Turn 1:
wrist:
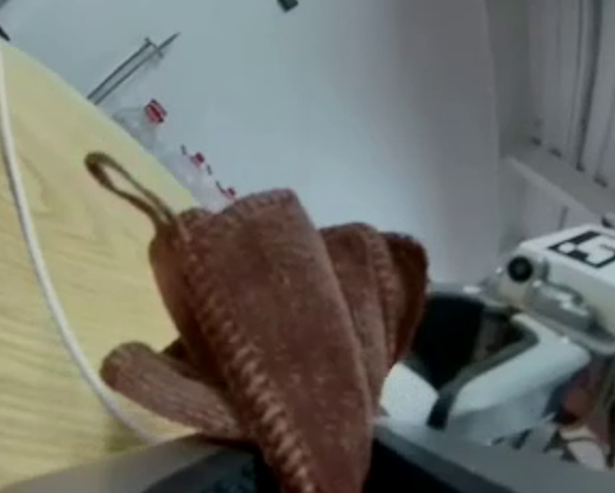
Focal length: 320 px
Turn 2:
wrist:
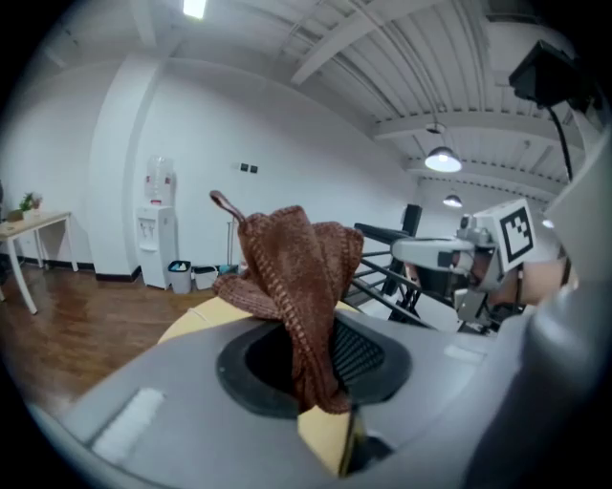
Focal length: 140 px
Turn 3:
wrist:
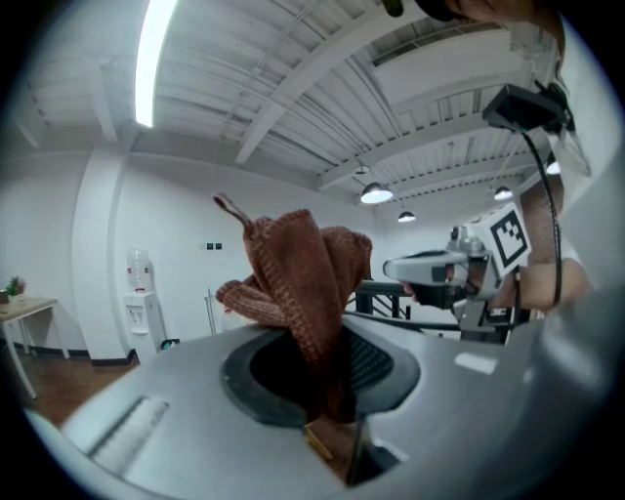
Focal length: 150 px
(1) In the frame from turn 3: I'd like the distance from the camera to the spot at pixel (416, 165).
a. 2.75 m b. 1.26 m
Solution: a. 2.75 m
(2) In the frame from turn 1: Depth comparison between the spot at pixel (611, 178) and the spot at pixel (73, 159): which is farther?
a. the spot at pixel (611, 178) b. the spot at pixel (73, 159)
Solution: a. the spot at pixel (611, 178)
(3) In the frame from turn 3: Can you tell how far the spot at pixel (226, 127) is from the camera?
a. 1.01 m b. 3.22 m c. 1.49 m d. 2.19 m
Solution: c. 1.49 m
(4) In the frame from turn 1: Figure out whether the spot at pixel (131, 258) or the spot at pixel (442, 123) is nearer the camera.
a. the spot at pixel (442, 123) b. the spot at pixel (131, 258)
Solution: b. the spot at pixel (131, 258)
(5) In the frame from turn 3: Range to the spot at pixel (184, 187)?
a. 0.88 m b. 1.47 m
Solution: b. 1.47 m
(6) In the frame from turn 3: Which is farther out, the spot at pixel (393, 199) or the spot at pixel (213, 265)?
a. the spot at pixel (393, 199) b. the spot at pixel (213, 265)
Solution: a. the spot at pixel (393, 199)
